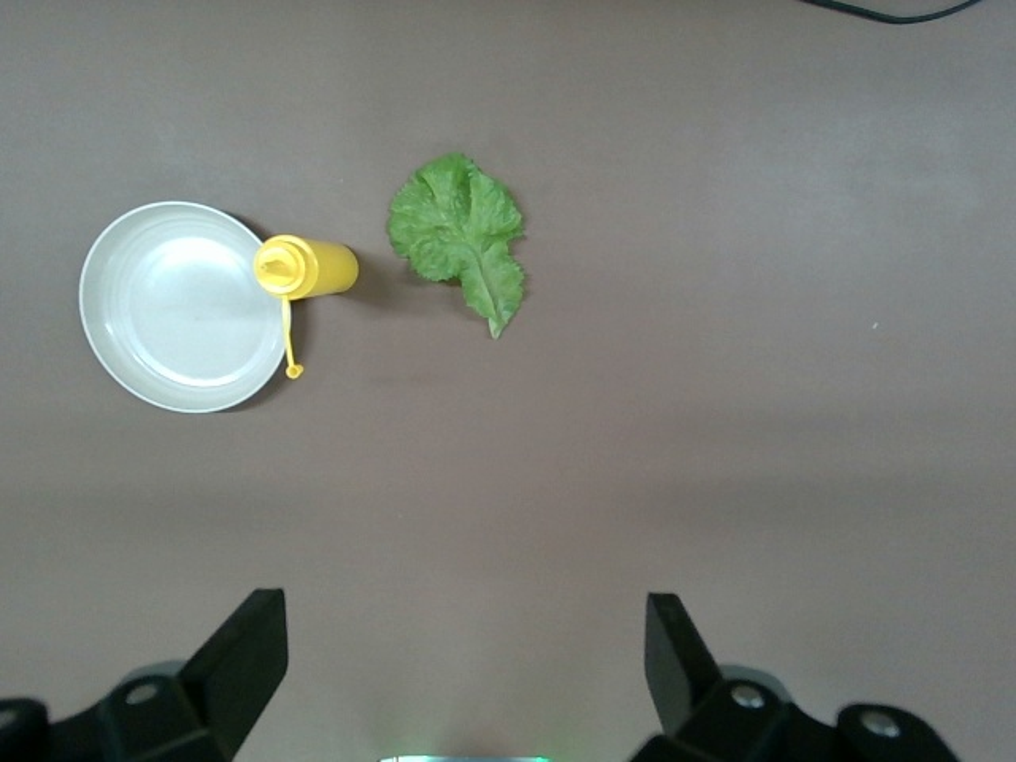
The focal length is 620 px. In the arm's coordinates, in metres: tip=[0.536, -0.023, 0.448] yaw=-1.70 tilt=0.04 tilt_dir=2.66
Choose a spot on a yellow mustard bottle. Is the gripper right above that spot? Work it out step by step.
Yellow mustard bottle: pixel (294, 269)
Where the gripper would land: (503, 371)
Gap right in the picture ≈ -0.150 m
Gap up in the picture ≈ 0.099 m
Picture right, in the arm's axes = (cos(yaw), sin(yaw)) = (cos(-1.70), sin(-1.70)) = (-0.129, -0.992)
Picture up, in the arm's axes = (-sin(yaw), cos(yaw)) = (0.992, -0.129)
Move = gap right * picture right + gap up * picture up = -0.150 * (-0.129, -0.992) + 0.099 * (0.992, -0.129) = (0.118, 0.136) m
Target = tip + move = (0.536, -0.023) + (0.118, 0.136) = (0.654, 0.113) m
Length of the move = sqrt(0.118^2 + 0.136^2) = 0.180 m
Lined up (within 0.02 m)? 0.180 >= 0.02, so no
